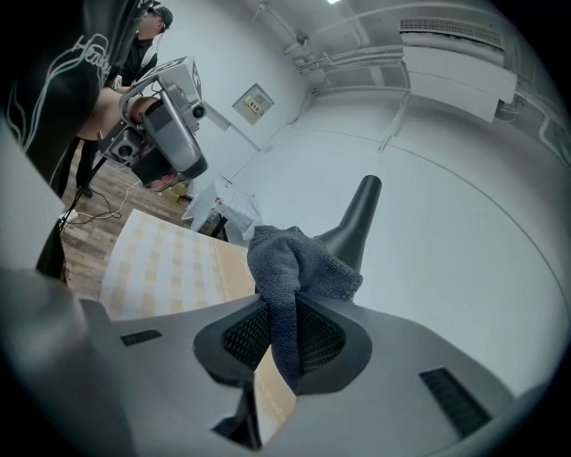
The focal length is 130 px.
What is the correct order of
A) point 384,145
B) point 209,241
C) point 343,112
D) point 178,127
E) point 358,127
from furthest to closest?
1. point 343,112
2. point 358,127
3. point 384,145
4. point 209,241
5. point 178,127

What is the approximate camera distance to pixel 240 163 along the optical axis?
232.9cm

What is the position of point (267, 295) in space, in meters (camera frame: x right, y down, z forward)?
(-0.011, 0.048, 0.088)

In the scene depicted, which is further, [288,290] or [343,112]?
[343,112]

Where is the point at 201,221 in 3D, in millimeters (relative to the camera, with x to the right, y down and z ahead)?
(-817, -49, 1214)

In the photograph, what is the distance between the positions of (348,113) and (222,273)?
2.260 m

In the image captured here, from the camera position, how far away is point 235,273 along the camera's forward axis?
535 millimetres

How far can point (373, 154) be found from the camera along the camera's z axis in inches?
40.94

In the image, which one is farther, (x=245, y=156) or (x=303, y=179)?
(x=245, y=156)

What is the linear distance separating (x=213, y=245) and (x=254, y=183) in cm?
168.3

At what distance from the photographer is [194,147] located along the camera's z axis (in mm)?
89

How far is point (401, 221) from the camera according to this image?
0.753 meters

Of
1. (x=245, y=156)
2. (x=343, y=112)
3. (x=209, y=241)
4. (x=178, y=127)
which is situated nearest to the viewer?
(x=178, y=127)

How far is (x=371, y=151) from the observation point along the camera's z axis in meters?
1.061

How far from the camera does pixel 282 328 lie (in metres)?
0.084

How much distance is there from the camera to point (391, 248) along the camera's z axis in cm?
74.3

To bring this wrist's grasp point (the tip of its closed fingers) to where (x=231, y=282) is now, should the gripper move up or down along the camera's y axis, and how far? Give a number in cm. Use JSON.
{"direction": "down", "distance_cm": 16.3}

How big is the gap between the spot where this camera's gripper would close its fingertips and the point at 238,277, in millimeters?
494

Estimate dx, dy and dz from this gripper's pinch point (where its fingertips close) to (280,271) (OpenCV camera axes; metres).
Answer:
(0.005, -0.020, -0.011)

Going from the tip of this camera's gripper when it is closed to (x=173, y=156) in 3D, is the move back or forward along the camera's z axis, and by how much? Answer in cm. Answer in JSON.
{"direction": "back", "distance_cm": 2.0}

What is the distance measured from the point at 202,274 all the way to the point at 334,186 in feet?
3.959

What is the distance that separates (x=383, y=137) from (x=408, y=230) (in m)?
0.994

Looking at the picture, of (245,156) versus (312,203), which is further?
(245,156)

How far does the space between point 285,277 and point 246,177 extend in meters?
2.503

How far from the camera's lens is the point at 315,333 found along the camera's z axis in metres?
0.071

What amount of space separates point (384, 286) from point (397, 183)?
77.4 centimetres

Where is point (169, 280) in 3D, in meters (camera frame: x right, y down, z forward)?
(-0.326, 0.153, 0.299)
